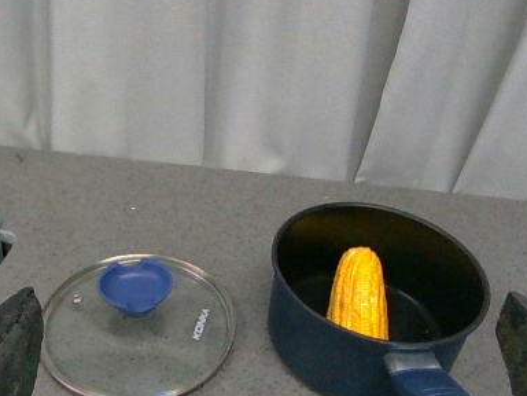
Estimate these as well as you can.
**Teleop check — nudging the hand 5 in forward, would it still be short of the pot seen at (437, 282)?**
yes

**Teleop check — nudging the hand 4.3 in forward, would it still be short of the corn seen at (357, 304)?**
yes

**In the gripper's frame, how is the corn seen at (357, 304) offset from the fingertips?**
right: 10.1 cm, down: 21.0 cm, forward: 25.2 cm

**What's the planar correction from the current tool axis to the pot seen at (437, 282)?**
right: 19.0 cm, down: 23.5 cm

